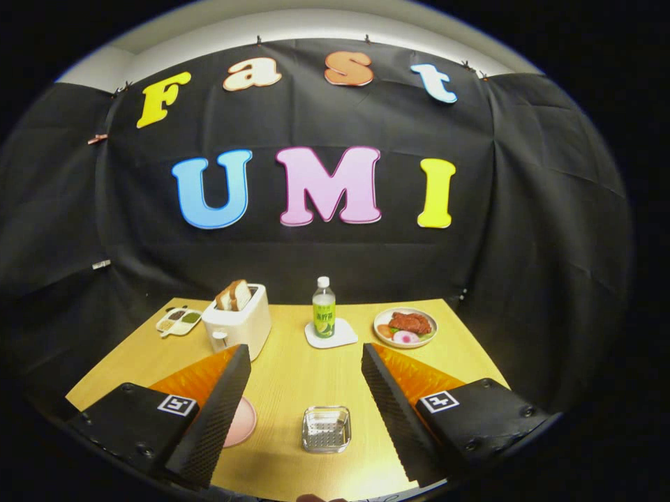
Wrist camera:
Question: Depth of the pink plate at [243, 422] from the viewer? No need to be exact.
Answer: 30 cm

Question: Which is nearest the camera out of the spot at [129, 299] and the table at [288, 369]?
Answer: the table at [288, 369]

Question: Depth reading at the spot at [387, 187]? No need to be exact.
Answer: 79 cm

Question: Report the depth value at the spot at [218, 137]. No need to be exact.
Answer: 69 cm

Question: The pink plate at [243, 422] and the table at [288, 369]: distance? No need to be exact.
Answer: 21 cm

